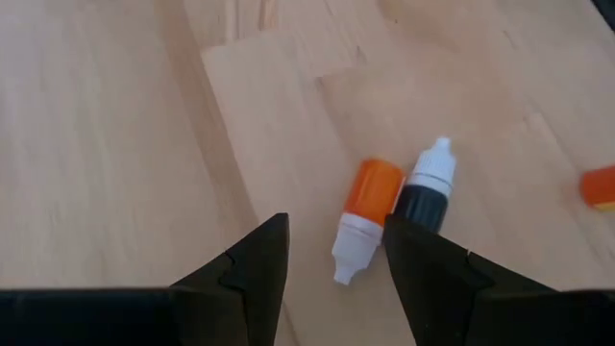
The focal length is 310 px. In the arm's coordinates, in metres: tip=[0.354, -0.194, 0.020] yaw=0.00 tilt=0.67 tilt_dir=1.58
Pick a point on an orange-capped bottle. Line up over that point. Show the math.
Orange-capped bottle: at (364, 216)
Spot straight below the gripper: (335, 236)
Gap right in the image ≈ 0.011 m
Gap up in the image ≈ 0.007 m
Image right, in the arm's axes = (cos(yaw), sin(yaw)) = (cos(0.00), sin(0.00)) = (1.000, 0.000)
Image up, in the arm's axes = (-sin(yaw), cos(yaw)) = (0.000, 1.000)
Move = gap right · image right + gap up · image up = 0.011 · (1.000, 0.000) + 0.007 · (0.000, 1.000) = (0.011, 0.007) m
Target = tip + move = (0.354, -0.194) + (0.011, 0.007) = (0.365, -0.187) m
Length of the move = √(0.011² + 0.007²) = 0.013 m
Lined up already (within 0.02 m)? 0.013 < 0.02, so yes
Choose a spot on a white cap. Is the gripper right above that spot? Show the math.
White cap: at (435, 165)
Spot straight below the gripper: (335, 236)
Gap right in the image ≈ 0.041 m
Gap up in the image ≈ 0.027 m
Image right, in the arm's axes = (cos(yaw), sin(yaw)) = (cos(0.00), sin(0.00)) = (1.000, 0.000)
Image up, in the arm's axes = (-sin(yaw), cos(yaw)) = (0.000, 1.000)
Move = gap right · image right + gap up · image up = 0.041 · (1.000, 0.000) + 0.027 · (0.000, 1.000) = (0.041, 0.027) m
Target = tip + move = (0.354, -0.194) + (0.041, 0.027) = (0.395, -0.167) m
Length of the move = √(0.041² + 0.027²) = 0.049 m
Lined up (within 0.02 m)? 0.049 ≥ 0.02, so no
